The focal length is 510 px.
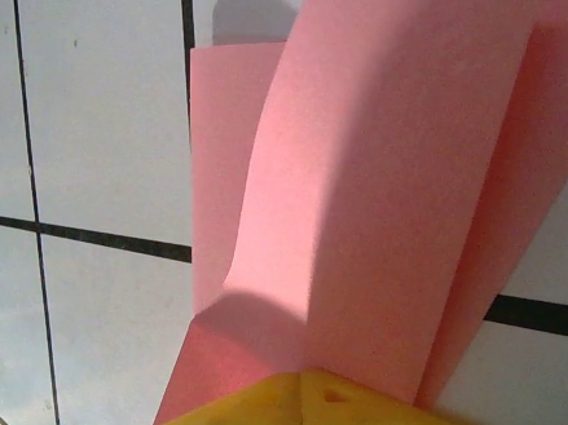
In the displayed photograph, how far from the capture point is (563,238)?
2.44 inches

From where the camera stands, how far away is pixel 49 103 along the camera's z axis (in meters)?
0.165

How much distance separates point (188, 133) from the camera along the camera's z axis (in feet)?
0.373

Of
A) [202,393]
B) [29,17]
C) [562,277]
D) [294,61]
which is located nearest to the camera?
[562,277]

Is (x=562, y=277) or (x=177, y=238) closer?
(x=562, y=277)

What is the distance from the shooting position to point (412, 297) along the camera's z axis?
0.252ft

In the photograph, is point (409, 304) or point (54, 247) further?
point (54, 247)

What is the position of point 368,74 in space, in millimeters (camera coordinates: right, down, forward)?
(13, -21, 78)

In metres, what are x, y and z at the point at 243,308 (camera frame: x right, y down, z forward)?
(-0.008, 0.020, 0.105)

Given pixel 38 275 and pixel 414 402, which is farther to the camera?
pixel 38 275

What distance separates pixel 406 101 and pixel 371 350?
4.0 centimetres

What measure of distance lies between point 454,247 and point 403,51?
29mm

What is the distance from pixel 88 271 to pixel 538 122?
13.6 cm

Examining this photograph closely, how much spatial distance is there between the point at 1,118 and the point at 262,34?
14.8 centimetres

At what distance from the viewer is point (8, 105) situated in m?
0.192

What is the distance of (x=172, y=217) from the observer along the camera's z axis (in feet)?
0.400

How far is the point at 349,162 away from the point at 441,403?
40mm

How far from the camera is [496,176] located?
0.222ft

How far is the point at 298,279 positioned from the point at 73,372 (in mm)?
122

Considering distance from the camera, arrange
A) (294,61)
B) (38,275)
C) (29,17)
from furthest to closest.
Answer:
(38,275) > (29,17) > (294,61)

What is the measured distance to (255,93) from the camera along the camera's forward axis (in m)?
0.097

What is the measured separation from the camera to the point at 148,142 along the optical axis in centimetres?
12.6

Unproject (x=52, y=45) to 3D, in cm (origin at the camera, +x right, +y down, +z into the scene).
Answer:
(-7.2, -5.2, 15.8)
